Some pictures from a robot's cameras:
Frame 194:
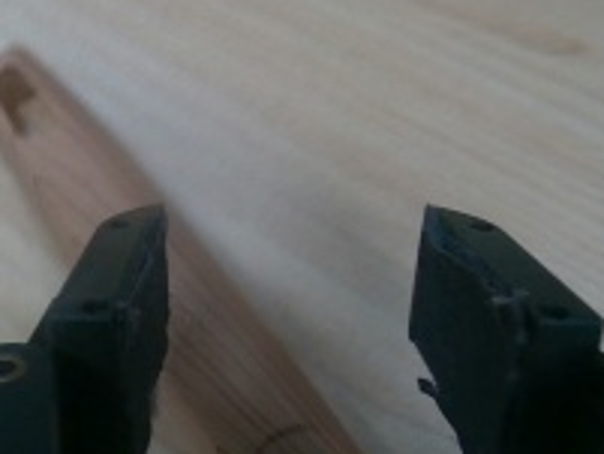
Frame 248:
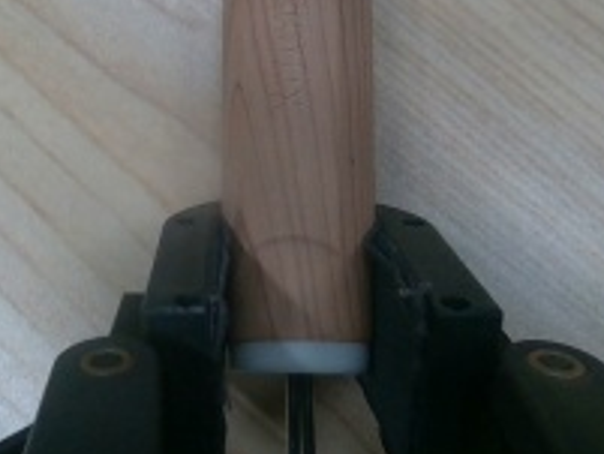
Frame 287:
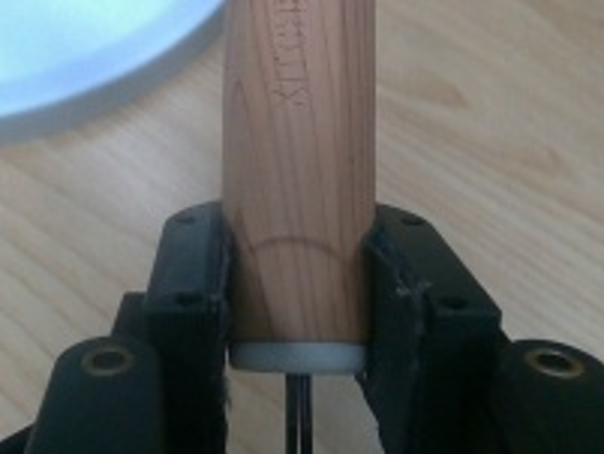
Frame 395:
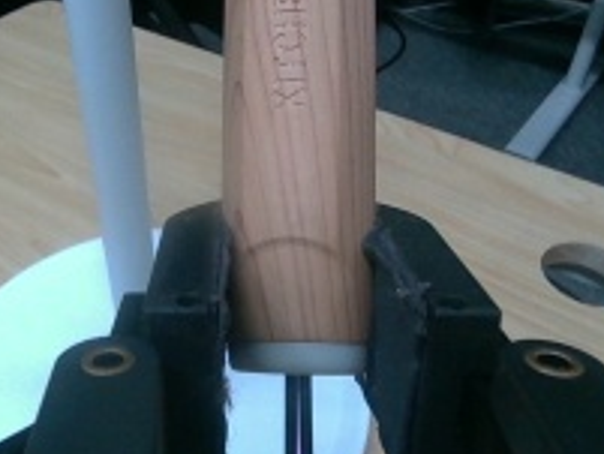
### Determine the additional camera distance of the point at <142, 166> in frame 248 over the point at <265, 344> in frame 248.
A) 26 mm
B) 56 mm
A

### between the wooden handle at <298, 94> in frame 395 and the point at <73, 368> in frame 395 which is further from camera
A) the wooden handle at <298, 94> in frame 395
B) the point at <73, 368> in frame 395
A

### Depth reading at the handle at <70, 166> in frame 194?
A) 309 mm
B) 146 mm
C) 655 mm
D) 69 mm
B

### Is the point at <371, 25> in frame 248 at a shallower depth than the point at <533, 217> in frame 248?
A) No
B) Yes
B

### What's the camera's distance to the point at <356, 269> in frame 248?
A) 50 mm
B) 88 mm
B

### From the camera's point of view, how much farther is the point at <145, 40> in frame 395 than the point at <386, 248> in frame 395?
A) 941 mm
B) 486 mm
B

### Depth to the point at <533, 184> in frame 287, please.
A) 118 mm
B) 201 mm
B

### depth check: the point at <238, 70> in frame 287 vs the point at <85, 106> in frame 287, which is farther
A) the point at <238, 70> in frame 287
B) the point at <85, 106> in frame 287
B

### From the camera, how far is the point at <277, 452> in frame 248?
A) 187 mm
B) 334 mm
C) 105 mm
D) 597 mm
C

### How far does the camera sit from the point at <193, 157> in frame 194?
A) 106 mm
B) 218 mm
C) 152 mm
C

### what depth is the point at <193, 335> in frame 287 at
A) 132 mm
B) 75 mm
B

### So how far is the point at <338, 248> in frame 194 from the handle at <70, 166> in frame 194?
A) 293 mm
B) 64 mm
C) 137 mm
B

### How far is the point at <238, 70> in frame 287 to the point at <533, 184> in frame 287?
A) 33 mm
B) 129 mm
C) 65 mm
B

